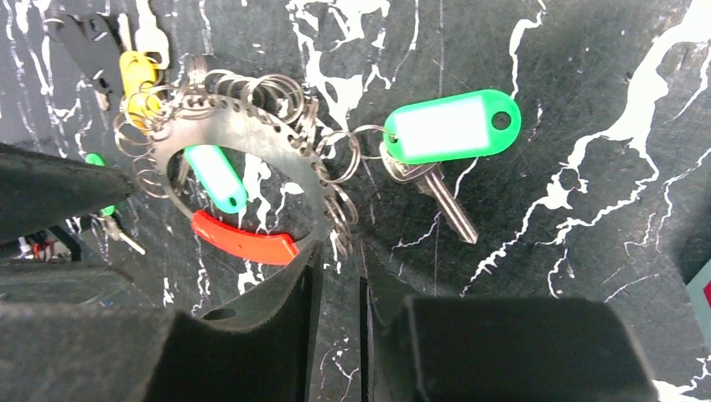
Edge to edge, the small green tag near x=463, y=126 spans 0.9 inches.
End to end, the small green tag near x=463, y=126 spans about 1.9 inches.
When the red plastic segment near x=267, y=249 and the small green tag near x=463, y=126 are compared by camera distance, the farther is the red plastic segment.
